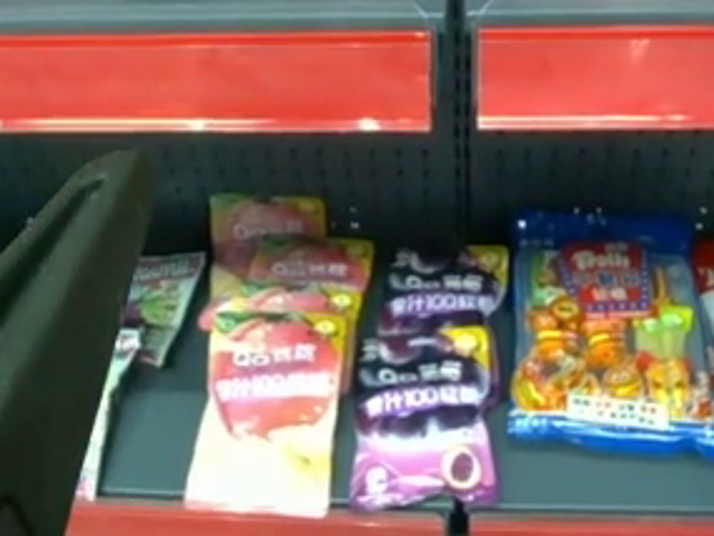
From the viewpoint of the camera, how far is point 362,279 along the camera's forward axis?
29.56 inches

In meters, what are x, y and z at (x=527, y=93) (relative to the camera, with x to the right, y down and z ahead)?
(0.067, -0.068, 0.312)

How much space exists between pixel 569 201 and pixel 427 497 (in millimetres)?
318

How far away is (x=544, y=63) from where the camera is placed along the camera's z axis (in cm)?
30.7

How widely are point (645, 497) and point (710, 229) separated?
0.30m

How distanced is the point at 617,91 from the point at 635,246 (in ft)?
1.48

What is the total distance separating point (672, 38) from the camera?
29.4 cm

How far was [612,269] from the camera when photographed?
2.319 feet

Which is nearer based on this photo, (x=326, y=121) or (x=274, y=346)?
(x=326, y=121)

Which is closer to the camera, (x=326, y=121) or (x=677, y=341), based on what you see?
(x=326, y=121)

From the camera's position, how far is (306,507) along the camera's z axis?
0.62 metres

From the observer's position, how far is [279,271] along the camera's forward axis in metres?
0.77

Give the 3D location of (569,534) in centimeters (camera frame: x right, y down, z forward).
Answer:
(15.8, 19.7, 60.6)

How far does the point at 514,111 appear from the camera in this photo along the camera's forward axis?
0.32 meters

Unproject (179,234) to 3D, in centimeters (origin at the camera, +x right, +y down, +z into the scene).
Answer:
(-17.9, -3.5, 83.9)

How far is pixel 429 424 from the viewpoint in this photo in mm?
643

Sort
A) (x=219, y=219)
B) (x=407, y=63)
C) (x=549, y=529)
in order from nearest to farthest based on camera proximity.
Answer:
(x=407, y=63), (x=549, y=529), (x=219, y=219)

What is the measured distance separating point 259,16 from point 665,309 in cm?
48.6

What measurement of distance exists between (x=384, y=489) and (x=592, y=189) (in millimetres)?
339

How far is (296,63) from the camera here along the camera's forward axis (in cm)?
32.2

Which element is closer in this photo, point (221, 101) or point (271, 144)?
point (221, 101)

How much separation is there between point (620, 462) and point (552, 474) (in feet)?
0.17

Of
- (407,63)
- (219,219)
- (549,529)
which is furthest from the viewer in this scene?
(219,219)
